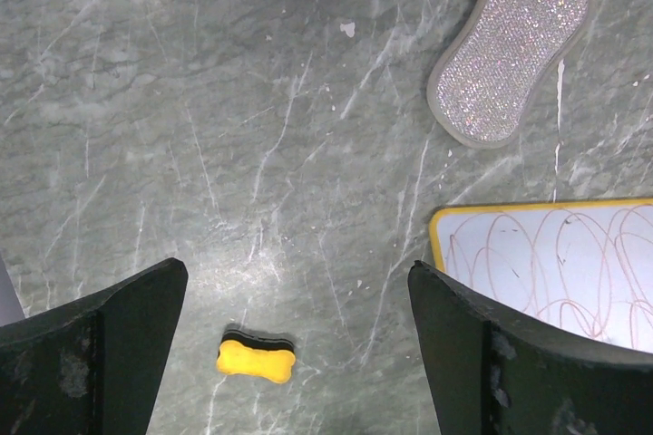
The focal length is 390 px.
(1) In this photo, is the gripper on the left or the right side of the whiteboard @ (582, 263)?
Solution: Left
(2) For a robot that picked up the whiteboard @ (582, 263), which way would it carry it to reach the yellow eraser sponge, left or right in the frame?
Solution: Left
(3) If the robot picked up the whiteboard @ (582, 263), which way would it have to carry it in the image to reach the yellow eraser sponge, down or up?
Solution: Down
